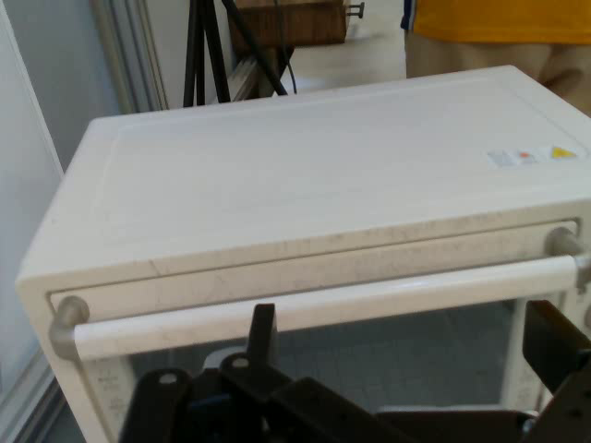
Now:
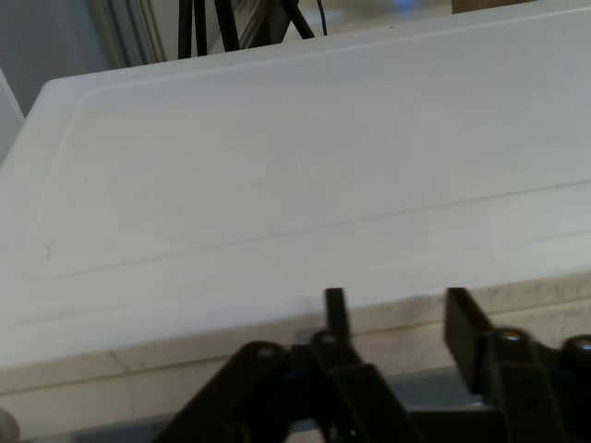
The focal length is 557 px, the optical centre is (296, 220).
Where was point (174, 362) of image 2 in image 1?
[185, 269]
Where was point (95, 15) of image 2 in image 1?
[115, 75]
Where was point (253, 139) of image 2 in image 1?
[238, 157]
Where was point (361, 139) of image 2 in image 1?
[308, 158]
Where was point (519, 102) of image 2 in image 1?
[410, 138]
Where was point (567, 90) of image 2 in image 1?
[442, 132]
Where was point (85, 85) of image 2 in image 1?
[120, 122]
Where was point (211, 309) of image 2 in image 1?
[208, 241]
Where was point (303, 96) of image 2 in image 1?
[273, 132]
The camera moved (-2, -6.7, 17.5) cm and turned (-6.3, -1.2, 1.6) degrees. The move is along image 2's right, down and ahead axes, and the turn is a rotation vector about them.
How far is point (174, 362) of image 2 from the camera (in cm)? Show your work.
In image 1: (185, 269)
Lens distortion: small
With the camera's turn undone = (185, 269) rotated by (6.3, 1.2, -1.6) degrees = (198, 210)
Disparity in y = 210 - 362 = -152 px
Pixels from centre = 210 - 220 = -10 px
Depth = (focal length * move down - pixels from centre * move ahead) / disparity = (557 * (-6.7) - (-10) * 17.5) / (-152) = (-3731.9 - (-175)) / (-152) = -3556.9 / (-152) = 23.4 cm
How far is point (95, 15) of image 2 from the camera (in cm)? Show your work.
In image 1: (115, 75)
Lens distortion: small
With the camera's turn undone = (115, 75) rotated by (6.3, 1.2, -1.6) degrees = (117, 14)
Disparity in x = 117 - 95 = 22 px
Pixels from centre = 117 - 296 = -179 px
Depth = (focal length * move right - pixels from centre * move ahead) / disparity = (557 * (-2) - (-179) * 17.5) / 22 = (-1114 - (-3132.5)) / 22 = 2018.5 / 22 = 91.8 cm
